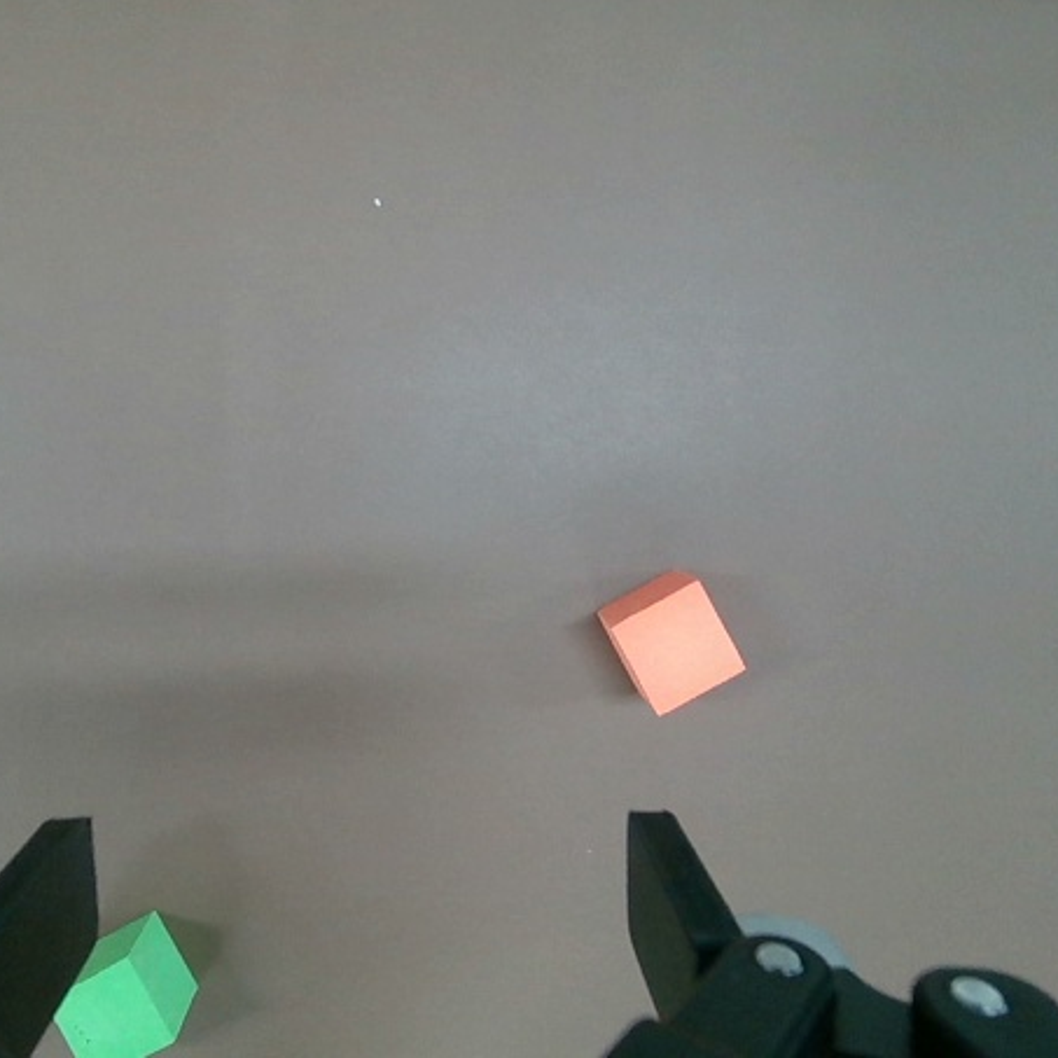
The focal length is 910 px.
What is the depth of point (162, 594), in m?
0.600
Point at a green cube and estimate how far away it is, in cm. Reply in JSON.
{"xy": [131, 993], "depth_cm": 55.1}
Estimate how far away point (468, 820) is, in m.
0.605
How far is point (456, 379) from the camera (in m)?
0.590
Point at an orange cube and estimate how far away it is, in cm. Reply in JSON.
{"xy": [673, 643], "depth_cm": 53.9}
